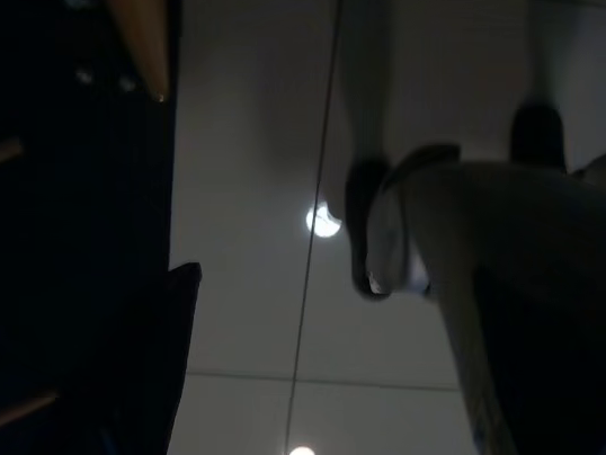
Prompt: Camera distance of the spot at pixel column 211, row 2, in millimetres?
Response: 517mm.

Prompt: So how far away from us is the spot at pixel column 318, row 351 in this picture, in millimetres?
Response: 656mm.

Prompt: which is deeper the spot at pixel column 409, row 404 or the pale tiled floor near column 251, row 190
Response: The spot at pixel column 409, row 404.

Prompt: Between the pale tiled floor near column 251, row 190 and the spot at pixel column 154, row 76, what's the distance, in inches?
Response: 7.5in.

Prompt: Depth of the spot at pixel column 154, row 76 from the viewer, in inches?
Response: 17.1in.

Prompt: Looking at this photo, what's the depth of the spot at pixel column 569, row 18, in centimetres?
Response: 53.1cm.

